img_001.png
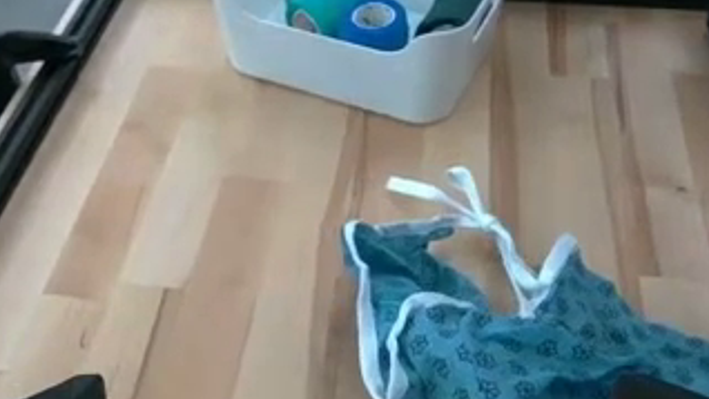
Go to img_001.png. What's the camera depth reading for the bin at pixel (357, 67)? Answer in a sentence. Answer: It's 49.8 cm away.
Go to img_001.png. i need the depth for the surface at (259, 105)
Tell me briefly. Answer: Depth: 52.8 cm.
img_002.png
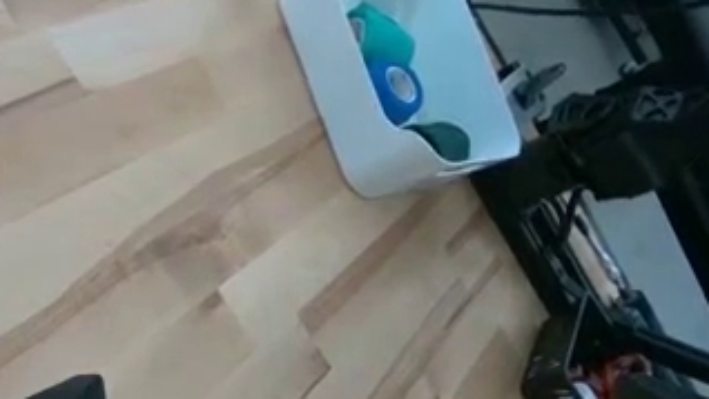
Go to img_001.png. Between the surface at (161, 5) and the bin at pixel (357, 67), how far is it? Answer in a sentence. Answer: It comes to 21.4 cm.
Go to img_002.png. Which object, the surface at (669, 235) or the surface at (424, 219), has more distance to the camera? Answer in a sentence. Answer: My answer is the surface at (669, 235).
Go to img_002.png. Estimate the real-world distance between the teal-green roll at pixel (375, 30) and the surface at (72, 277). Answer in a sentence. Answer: I'd say 30.8 cm.
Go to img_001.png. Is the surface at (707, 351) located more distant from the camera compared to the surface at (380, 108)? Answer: no
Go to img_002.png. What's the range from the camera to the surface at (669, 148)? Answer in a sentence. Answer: It's roughly 57.4 cm from the lens.
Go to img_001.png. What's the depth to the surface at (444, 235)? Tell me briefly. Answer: Somewhere near 42.7 cm.
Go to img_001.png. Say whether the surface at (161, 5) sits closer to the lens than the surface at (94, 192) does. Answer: no
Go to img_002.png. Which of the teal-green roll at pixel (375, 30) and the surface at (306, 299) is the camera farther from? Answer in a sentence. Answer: It would be the teal-green roll at pixel (375, 30).
